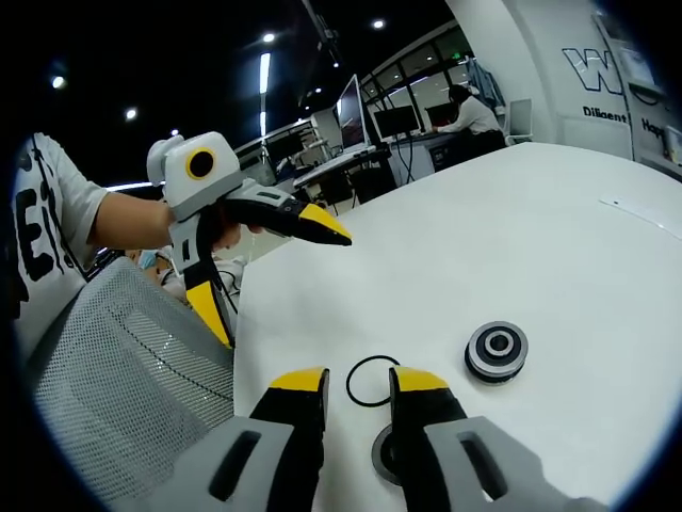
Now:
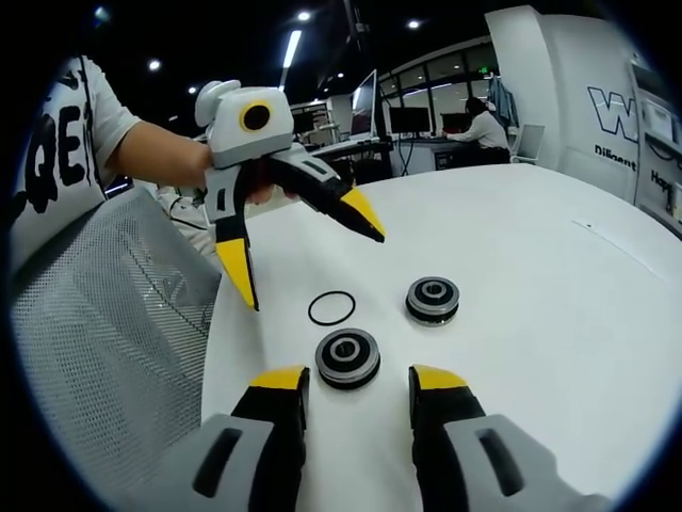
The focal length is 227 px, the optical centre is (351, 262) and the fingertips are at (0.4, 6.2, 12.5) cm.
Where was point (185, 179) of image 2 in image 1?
[158, 240]
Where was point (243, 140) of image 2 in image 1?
[195, 189]
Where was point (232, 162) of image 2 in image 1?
[191, 212]
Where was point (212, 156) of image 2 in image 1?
[172, 211]
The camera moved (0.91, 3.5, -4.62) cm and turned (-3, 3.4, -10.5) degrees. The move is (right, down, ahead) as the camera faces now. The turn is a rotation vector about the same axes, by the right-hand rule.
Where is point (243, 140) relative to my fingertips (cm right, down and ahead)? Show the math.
Match in image 1: (195, 189)
Lens distortion: too large to triangulate
Depth ≈ 15.1 cm
Right of the camera ≈ -8.9 cm
Down from the camera ≈ -10.1 cm
Offset = (right, down, depth) - fingertips = (-8.9, -10.1, 15.1) - (0.4, 6.2, 12.5) = (-9.3, -16.3, 2.6) cm
Would closing now pinch that exact spot? no
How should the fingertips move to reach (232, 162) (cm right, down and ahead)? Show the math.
Match in image 1: (191, 212)
Lens distortion: too large to triangulate
Depth ≈ 16.1 cm
Right of the camera ≈ -10.1 cm
Down from the camera ≈ -8.6 cm
Offset = (right, down, depth) - fingertips = (-10.1, -8.6, 16.1) - (0.4, 6.2, 12.5) = (-10.5, -14.8, 3.6) cm
Would closing now pinch that exact spot? no
